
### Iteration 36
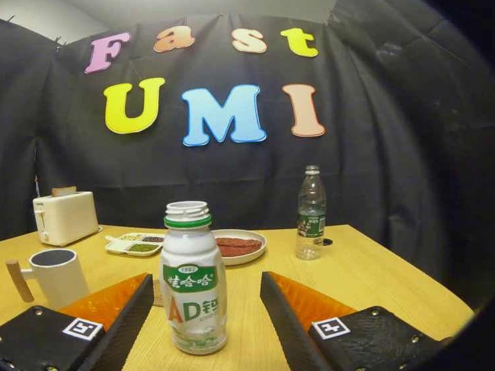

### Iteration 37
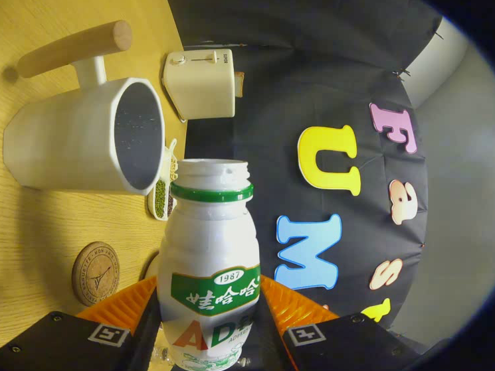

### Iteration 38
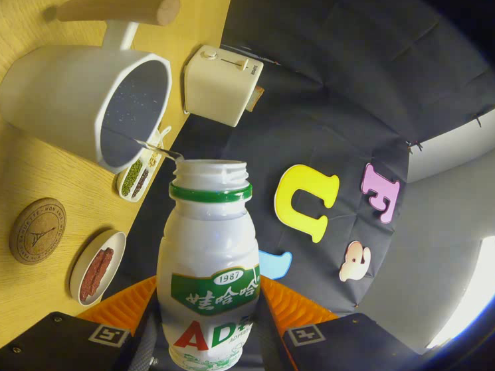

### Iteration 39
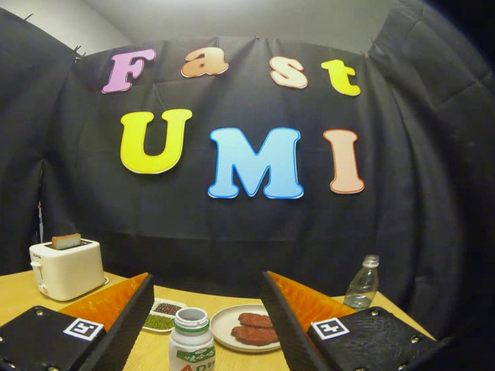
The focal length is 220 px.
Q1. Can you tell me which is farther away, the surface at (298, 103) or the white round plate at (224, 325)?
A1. Probably the surface at (298, 103).

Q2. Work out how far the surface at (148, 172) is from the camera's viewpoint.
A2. Approximately 77.7 centimetres.

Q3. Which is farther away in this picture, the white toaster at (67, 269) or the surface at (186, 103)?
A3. The surface at (186, 103).

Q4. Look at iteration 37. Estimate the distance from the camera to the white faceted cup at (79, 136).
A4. The camera is 7.9 centimetres from the white faceted cup at (79, 136).

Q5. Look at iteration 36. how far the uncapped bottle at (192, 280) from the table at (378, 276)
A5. It comes to 35.6 centimetres.

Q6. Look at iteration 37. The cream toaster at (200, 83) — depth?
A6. Roughly 42.7 centimetres from the viewpoint.

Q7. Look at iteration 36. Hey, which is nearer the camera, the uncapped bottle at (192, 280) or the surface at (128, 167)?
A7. The uncapped bottle at (192, 280) is the nearer one.

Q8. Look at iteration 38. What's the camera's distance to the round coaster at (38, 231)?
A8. Depth: 14.1 centimetres.

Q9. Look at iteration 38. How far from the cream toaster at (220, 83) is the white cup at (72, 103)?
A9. My estimate is 41.4 centimetres.

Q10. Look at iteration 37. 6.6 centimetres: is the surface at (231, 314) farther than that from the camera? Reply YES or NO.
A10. YES

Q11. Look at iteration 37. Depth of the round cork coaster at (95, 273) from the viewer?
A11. Looks like 17.7 centimetres.

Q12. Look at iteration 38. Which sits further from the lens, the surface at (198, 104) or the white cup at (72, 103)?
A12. Looks like the surface at (198, 104).

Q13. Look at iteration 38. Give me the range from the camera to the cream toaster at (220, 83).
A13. Approximately 42.5 centimetres.

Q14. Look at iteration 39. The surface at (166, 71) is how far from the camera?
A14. Around 85.2 centimetres.

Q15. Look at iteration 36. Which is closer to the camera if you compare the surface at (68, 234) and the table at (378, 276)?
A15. The table at (378, 276) is nearer the lens.

